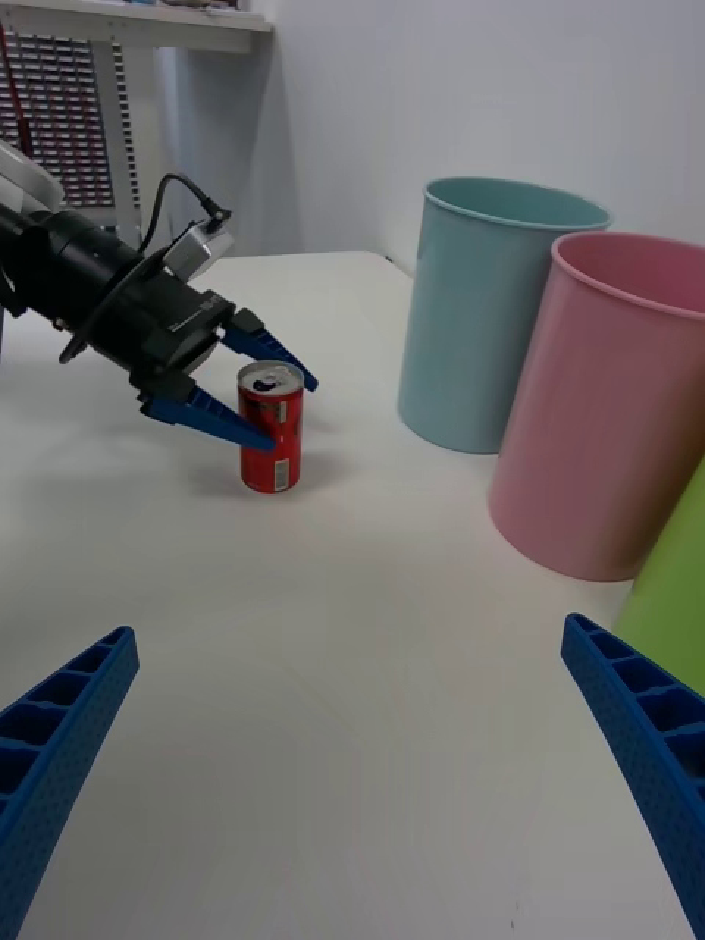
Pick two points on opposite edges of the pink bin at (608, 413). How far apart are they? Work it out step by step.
True size ≈ 25.4 cm
Edge pixels: (571, 575), (656, 238)
Size in the image = √((656 − 571)² + (575 − 238)²) = 348 px
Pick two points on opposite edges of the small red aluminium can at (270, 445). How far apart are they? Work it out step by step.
True size ≈ 10.5 cm
Edge pixels: (270, 362), (270, 492)
Size in the image = 492 − 362 = 130 px
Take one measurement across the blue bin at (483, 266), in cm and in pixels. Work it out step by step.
True size ≈ 24.2 cm
Edge pixels: (410, 426), (528, 184)
Size in the image = √((528 − 410)² + (426 − 184)²) = 269 px
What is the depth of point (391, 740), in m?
0.320
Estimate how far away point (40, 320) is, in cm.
67.2
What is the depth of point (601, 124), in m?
0.548
